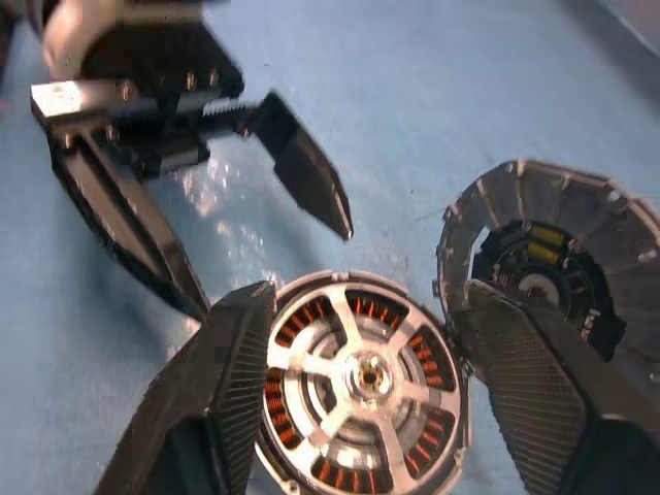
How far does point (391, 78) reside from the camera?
1.199 feet

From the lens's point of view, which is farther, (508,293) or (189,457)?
(508,293)

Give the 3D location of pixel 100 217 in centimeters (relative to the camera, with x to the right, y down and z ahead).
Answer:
(-6.8, -1.0, 12.3)

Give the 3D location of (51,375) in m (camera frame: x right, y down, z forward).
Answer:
(-0.113, 0.052, 0.165)

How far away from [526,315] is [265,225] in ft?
0.57

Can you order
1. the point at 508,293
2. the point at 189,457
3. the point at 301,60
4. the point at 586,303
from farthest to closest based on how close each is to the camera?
the point at 301,60 → the point at 586,303 → the point at 508,293 → the point at 189,457

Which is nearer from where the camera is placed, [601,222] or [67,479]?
[601,222]

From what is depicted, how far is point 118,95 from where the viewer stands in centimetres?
13.2

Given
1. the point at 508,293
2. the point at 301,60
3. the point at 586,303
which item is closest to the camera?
the point at 508,293

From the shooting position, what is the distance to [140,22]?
14.2 cm

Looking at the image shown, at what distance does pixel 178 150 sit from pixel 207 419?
132mm

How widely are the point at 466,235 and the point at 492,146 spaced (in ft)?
0.78

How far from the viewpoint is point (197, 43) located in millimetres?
152

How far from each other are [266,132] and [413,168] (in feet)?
0.48

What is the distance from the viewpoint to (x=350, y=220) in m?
0.18

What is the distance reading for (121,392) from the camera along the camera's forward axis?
6.61 inches

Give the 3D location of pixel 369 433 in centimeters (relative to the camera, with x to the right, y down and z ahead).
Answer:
(1.6, 6.7, 14.7)

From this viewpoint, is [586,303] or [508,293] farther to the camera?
[586,303]

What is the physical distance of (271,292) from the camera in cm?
10.0

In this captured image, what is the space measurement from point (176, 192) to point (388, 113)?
18.7 centimetres

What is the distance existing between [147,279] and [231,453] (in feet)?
0.25

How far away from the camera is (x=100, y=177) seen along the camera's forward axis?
0.421 feet

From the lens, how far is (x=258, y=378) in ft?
0.28
